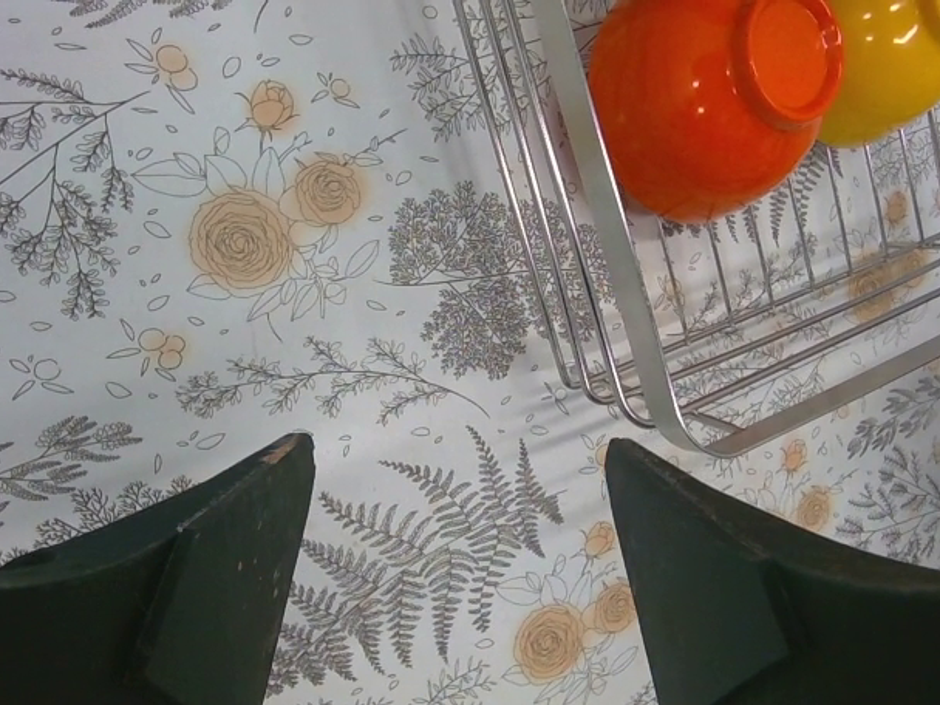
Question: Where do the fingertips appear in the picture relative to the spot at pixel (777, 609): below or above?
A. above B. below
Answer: A.

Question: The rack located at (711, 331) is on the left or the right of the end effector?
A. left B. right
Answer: B.

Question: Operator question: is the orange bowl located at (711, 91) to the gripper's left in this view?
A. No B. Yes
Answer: A.

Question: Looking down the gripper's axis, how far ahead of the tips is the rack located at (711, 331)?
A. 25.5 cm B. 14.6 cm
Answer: B.

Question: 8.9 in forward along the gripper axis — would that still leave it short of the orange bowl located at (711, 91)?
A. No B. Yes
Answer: A.

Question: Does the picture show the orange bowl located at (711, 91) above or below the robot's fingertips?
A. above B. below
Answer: A.

